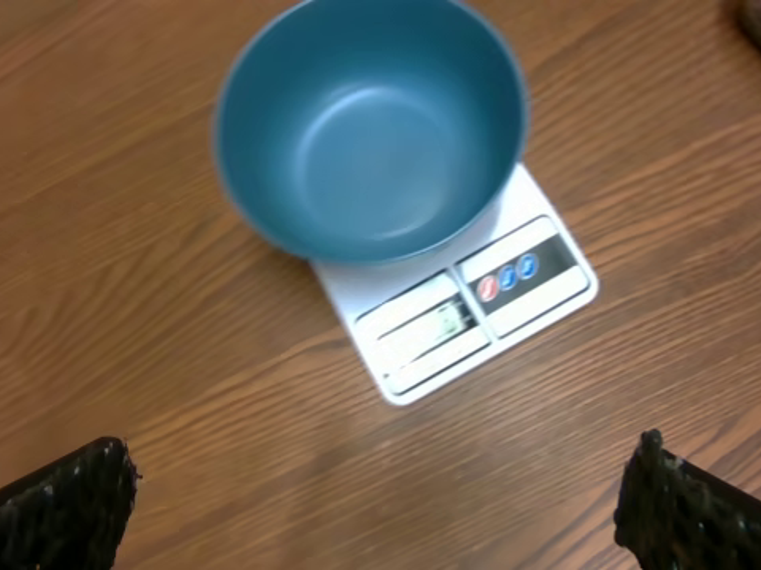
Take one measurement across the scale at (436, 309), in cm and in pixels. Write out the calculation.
Real span ≈ 15.3 cm
Edge pixels: (352, 338), (563, 225)
Apparent span = √((563 − 352)² + (338 − 225)²) = 239 px
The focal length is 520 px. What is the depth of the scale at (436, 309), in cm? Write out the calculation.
Depth = focal length × real span ÷ apparent span = 520 × 15.3 ÷ 239 = 33.3 cm
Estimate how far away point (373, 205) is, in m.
0.33
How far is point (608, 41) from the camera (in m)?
0.38
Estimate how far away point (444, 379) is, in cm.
32.0
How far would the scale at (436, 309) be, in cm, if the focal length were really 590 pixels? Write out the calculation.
Depth = focal length × real span ÷ apparent span = 590 × 15.3 ÷ 239 = 37.8 cm
